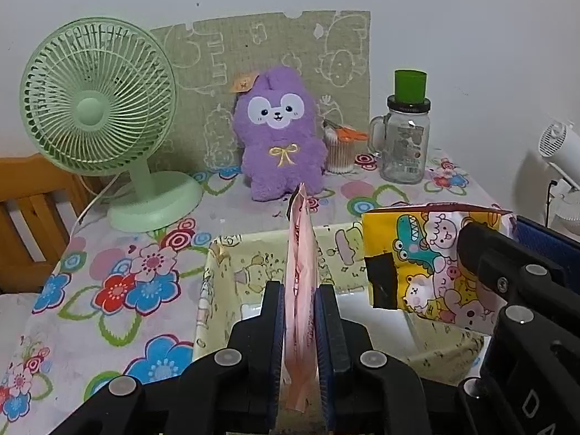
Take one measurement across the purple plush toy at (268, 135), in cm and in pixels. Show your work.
Actual size: about 11.7 cm
Opposite edges: (241, 140), (314, 127)
Size in the image = sqrt((314 - 241)^2 + (140 - 127)^2) = 74 px
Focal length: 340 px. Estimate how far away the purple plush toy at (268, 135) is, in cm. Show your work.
Distance = focal length * actual size / size in the image = 340 * 11.7 / 74 = 53.8 cm
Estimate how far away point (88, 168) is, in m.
0.40
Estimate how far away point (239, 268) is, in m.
0.32
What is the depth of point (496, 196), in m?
0.79
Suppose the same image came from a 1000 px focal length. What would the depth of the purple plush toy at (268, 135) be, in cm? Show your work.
Distance = focal length * actual size / size in the image = 1000 * 11.7 / 74 = 158.1 cm
